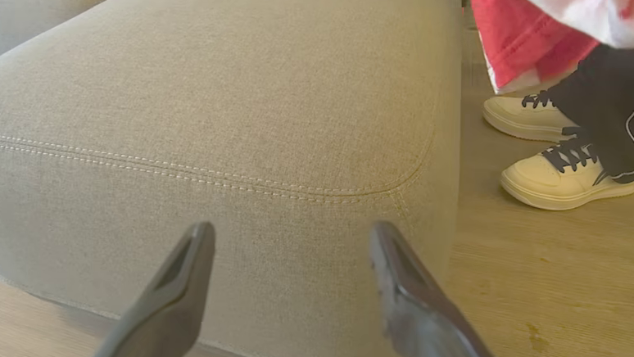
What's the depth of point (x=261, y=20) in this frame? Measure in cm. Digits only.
45.0
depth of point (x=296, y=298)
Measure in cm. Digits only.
33.0
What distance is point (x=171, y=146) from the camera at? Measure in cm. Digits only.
32.1
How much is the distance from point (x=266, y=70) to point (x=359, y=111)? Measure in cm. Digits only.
9.9
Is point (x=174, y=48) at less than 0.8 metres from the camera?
yes
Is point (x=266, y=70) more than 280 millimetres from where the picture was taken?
yes
